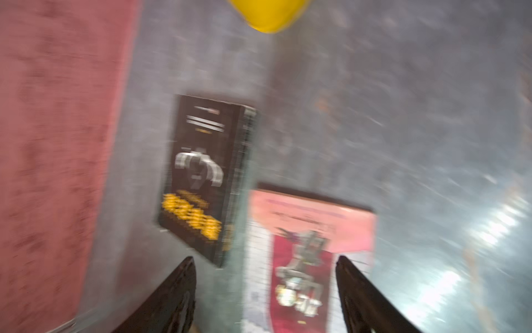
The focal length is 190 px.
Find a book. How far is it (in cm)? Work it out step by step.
Pixel: (215, 125)
Edge pixels: (191, 246), (219, 101)
Span in pixels = √((219 − 191)² + (246 − 101)²) = 148 px
Real span ≈ 20.9 cm
Distance from the camera = focal length × real span ÷ span in pixels = 190 × 20.9 ÷ 148 = 26.8 cm
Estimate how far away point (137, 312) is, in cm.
6.3
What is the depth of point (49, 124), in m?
0.394
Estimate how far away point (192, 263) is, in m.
0.094
